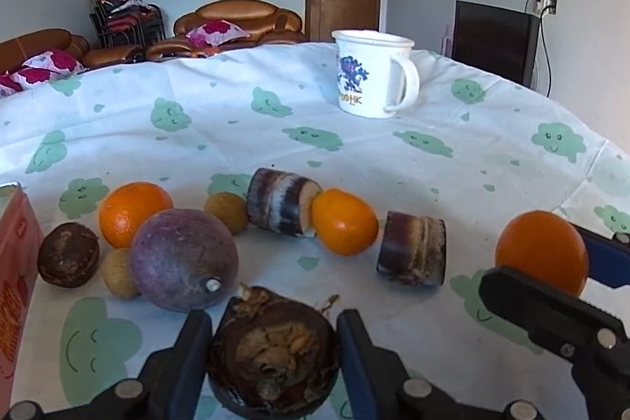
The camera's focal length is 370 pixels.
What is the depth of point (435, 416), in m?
0.07
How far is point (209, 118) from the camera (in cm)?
40.1
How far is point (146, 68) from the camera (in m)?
0.40
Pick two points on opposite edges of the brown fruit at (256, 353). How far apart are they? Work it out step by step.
Real span ≈ 3.9 cm
Edges: (214, 337), (334, 384)
Span in the image = √((334 − 214)² + (384 − 337)²) = 129 px
